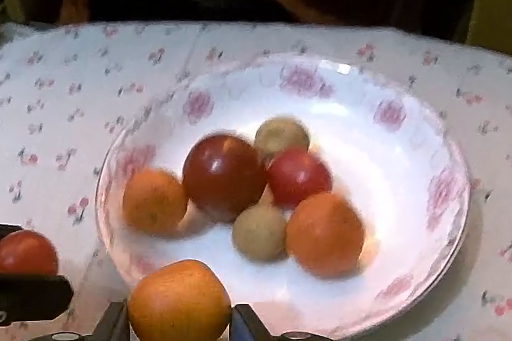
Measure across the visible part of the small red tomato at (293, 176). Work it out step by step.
Actual span ≈ 2.8 cm
Endpoints: (269, 187), (323, 163)
Span in pixels = √((323 − 269)² + (187 − 163)²) = 59 px
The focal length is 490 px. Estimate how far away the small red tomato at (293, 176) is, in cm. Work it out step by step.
Depth = focal length × actual span / span in pixels = 490 × 2.8 / 59 = 23.3 cm
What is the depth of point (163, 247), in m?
0.240
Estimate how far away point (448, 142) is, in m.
0.218
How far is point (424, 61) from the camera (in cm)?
30.4
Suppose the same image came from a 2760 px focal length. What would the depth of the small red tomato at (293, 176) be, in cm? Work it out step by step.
Depth = focal length × actual span / span in pixels = 2760 × 2.8 / 59 = 131.0 cm
